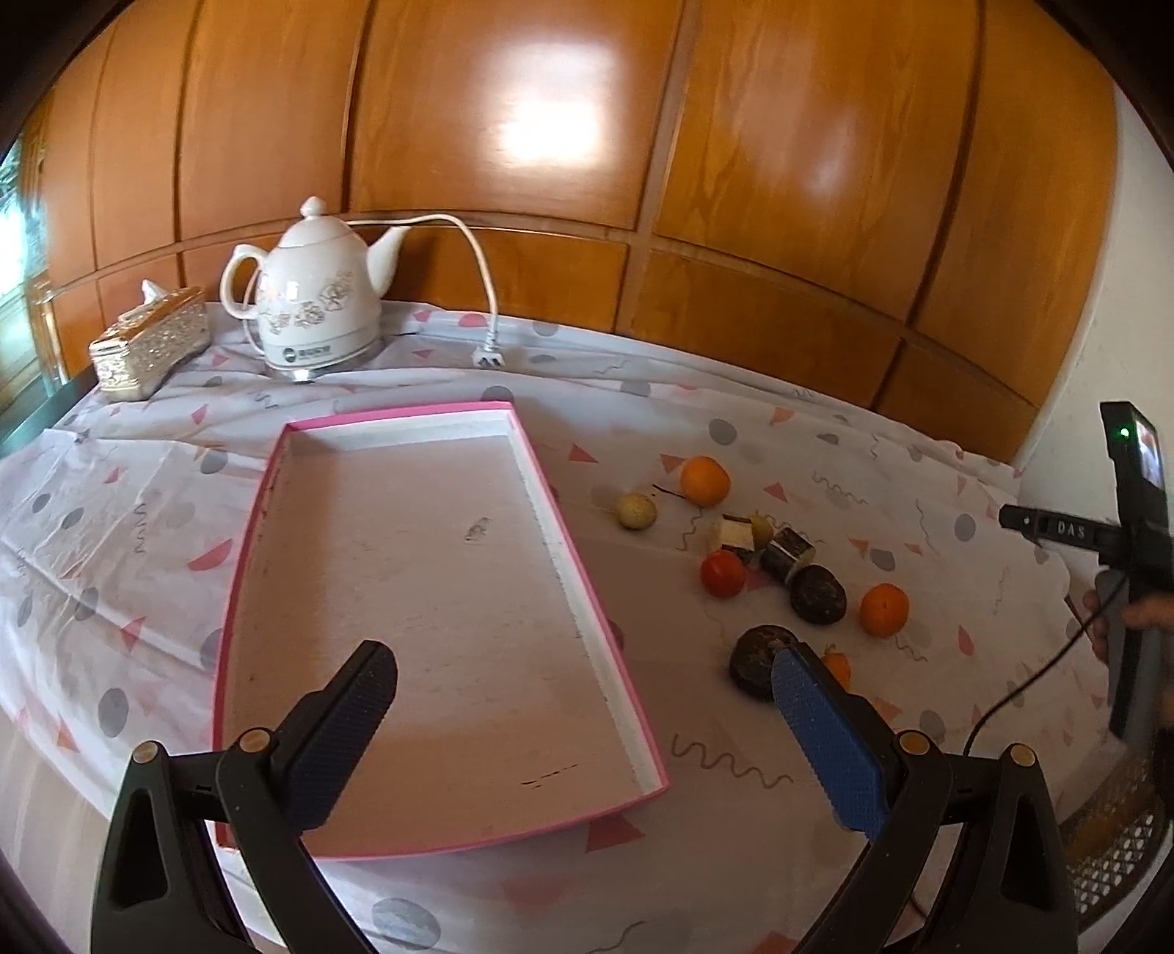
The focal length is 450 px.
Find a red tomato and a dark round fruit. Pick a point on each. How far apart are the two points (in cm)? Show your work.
Red tomato: pixel (723, 574), depth ~ 26.9 cm
Dark round fruit: pixel (817, 594), depth ~ 26.9 cm
Gap across the image ~ 7.1 cm
Depth gap = 26.9 - 26.9 = 0.0 cm
Straight-line distance = sqrt(gap across the image**2 + depth gap**2) = sqrt(7.1**2 + 0.0**2) = 7.1 cm
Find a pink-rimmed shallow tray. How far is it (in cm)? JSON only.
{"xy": [405, 528], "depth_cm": 26.9}
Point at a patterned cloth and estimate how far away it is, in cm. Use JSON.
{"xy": [621, 422], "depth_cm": 41.0}
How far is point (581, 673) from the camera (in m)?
0.216
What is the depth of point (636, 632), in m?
0.246
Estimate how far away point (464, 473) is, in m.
0.316
